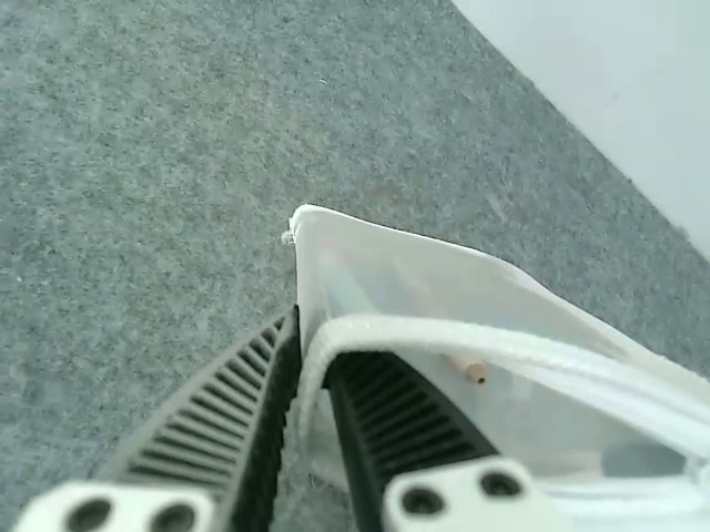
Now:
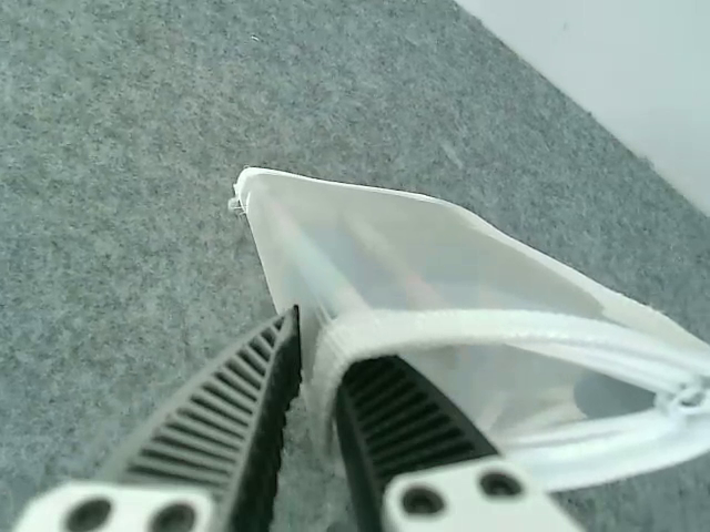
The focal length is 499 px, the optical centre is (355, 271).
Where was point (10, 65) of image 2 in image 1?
[100, 87]
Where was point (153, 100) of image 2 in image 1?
[225, 131]
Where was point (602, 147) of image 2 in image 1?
[640, 214]
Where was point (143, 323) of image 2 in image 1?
[194, 341]
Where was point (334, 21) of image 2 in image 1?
[397, 72]
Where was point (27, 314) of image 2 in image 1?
[88, 321]
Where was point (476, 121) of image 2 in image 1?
[521, 177]
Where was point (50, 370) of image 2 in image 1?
[103, 378]
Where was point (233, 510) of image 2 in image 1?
on the gripper
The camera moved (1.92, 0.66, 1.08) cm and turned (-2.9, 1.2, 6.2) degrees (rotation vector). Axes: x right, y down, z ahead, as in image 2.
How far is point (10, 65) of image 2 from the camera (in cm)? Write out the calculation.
In image 1: (100, 87)
Lens distortion: small
With the camera's turn undone = (100, 87) rotated by (2.9, -1.2, -6.2) degrees = (61, 86)
Disparity in x = 61 − 10 = 51 px
Pixels from centre = 61 − 355 = -294 px
Depth = (focal length × move right − pixels from centre × move ahead) / disparity = (499 × 1.92 − (-294) × 1.08) / 51 = (958.08 − (-317.52)) / 51 = 1275.6 / 51 = 25.0 cm
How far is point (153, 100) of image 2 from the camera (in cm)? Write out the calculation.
In image 1: (225, 131)
Lens distortion: small
With the camera's turn undone = (225, 131) rotated by (2.9, -1.2, -6.2) degrees = (196, 118)
Disparity in x = 196 − 153 = 43 px
Pixels from centre = 196 − 355 = -159 px
Depth = (focal length × move right − pixels from centre × move ahead) / disparity = (499 × 1.92 − (-159) × 1.08) / 43 = (958.08 − (-171.72)) / 43 = 1129.8 / 43 = 26.3 cm
